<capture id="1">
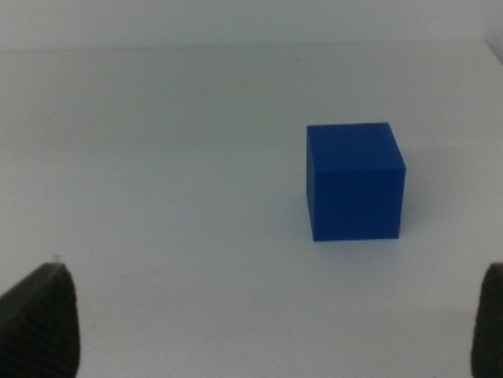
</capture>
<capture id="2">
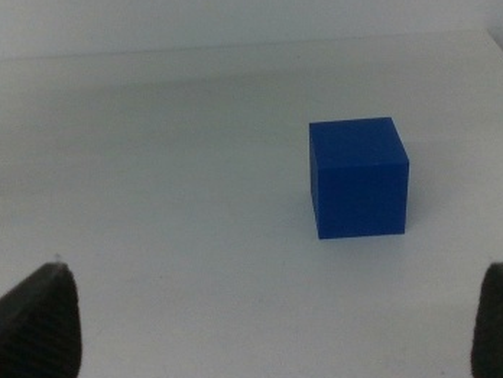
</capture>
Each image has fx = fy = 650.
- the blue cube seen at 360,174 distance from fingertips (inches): 10
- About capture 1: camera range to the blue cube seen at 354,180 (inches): 14
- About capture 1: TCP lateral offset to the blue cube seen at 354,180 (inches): right 2
